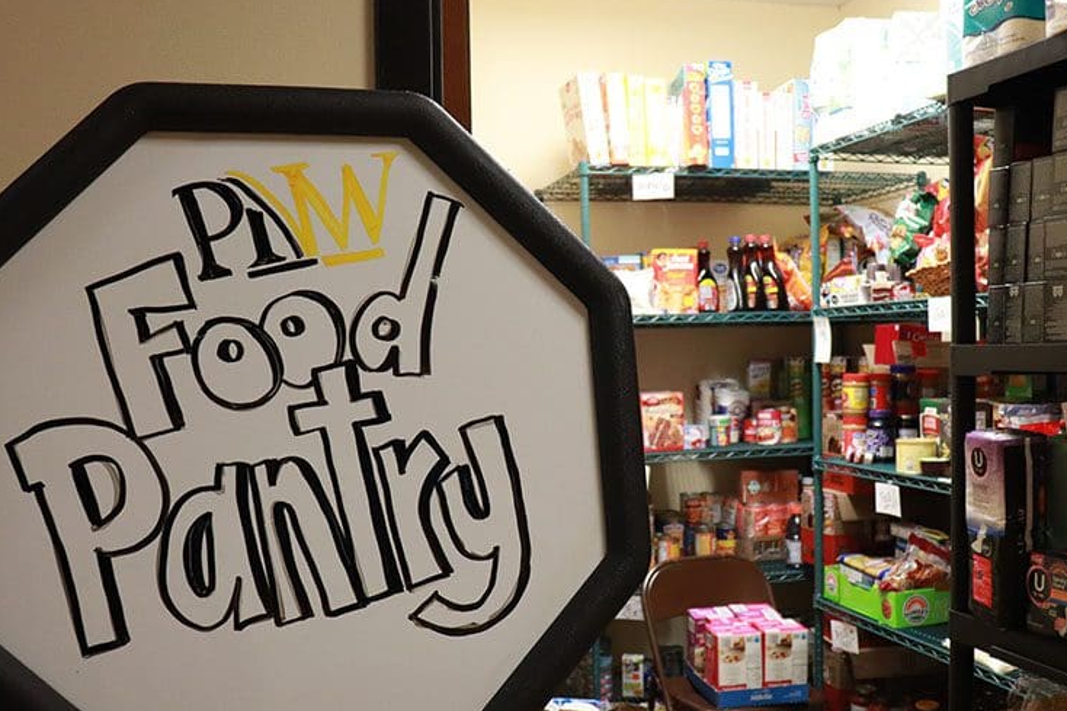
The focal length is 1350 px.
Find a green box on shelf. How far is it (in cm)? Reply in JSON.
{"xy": [888, 602], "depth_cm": 331.7}
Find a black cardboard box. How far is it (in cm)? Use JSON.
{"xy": [1066, 596], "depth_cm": 210.6}
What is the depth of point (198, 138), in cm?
100.1
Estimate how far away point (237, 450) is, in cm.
98.9
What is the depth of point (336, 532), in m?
0.995
